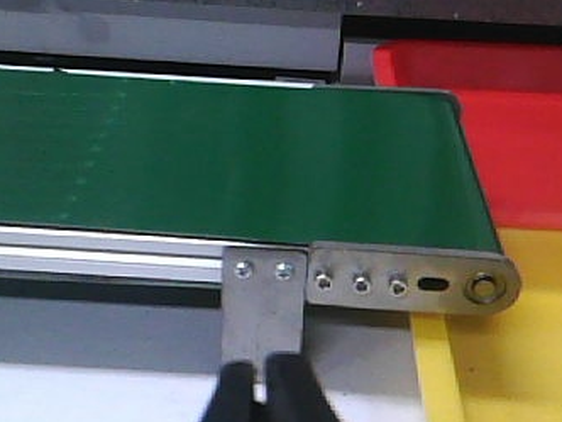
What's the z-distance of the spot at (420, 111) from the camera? 431 millimetres
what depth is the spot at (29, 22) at 627 millimetres
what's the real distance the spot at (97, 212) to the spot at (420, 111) 183 millimetres
